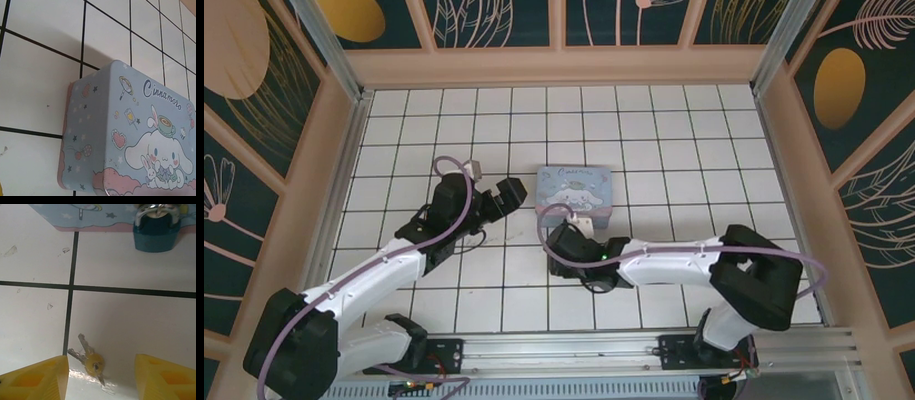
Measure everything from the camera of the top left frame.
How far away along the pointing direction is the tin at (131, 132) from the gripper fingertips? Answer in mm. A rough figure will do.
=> 103mm
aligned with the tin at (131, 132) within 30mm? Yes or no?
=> No
